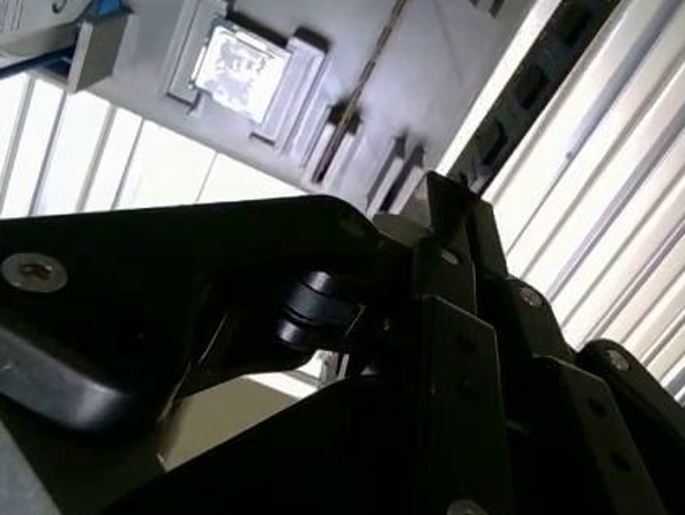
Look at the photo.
Operator: Is the square silver processor chip at 239,70 too wide for the robot's fingers, which open to 1.5 cm?
(A) Yes (B) No
Robot: A
Operator: Would moving the square silver processor chip at 239,70 left or right bring it to the horizontal centre of the image?
(A) left (B) right
Robot: B
